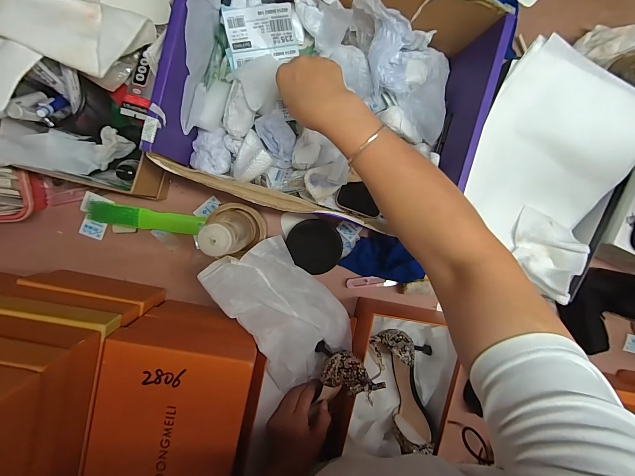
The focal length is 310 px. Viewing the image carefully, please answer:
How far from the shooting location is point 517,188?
20.05 inches

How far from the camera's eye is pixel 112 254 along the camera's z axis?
1.717 ft

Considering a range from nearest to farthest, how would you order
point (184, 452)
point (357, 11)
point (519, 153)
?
point (184, 452)
point (357, 11)
point (519, 153)

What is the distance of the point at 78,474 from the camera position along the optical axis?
1.166 feet

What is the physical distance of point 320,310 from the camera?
470 mm

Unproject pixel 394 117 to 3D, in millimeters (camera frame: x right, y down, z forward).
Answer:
(114, -179, 455)

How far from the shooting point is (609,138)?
18.53 inches

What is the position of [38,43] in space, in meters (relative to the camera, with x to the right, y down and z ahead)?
(-0.308, -0.215, 0.340)

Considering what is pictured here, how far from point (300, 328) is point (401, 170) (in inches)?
10.43

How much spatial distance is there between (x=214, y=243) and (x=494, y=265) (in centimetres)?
28.3

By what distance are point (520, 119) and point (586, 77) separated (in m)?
0.094

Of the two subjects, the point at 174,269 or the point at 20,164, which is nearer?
the point at 20,164

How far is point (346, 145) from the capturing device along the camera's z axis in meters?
0.325

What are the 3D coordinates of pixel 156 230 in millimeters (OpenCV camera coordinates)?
(-270, -12, 516)

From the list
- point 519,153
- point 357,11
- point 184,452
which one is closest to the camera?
point 184,452

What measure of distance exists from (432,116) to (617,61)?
0.930 ft

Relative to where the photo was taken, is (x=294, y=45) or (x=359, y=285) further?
(x=359, y=285)

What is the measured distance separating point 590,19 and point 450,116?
1.205 feet

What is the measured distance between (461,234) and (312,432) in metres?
0.380

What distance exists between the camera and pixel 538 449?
0.195 meters

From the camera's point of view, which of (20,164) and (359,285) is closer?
(20,164)

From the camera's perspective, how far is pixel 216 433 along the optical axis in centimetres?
37.1

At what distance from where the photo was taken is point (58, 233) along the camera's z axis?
0.508 metres
